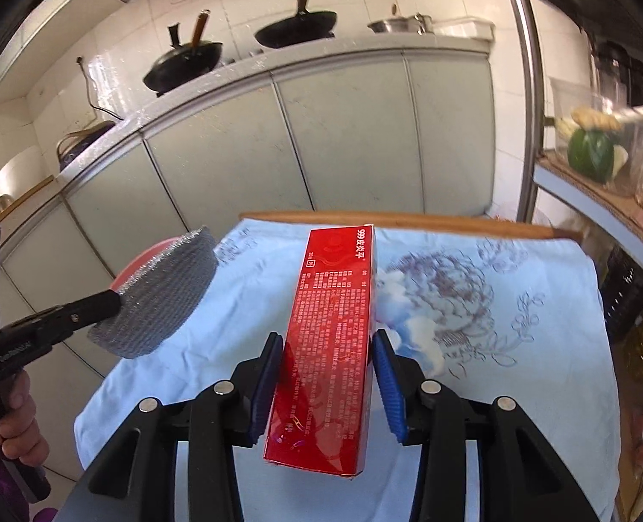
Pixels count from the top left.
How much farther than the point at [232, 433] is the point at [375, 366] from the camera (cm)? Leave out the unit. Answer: 4.5
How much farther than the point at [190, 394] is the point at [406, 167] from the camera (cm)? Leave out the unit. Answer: 60.3
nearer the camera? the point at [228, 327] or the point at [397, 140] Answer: point at [228, 327]
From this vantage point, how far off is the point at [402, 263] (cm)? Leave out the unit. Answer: 26.9
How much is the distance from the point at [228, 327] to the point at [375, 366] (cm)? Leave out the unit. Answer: 20.1
